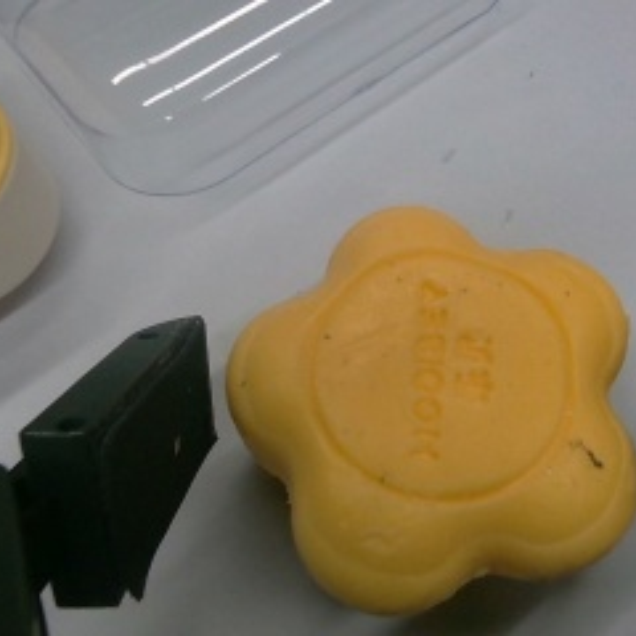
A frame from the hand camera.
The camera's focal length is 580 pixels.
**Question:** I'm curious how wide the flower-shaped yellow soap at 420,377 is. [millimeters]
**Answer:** 59 millimetres

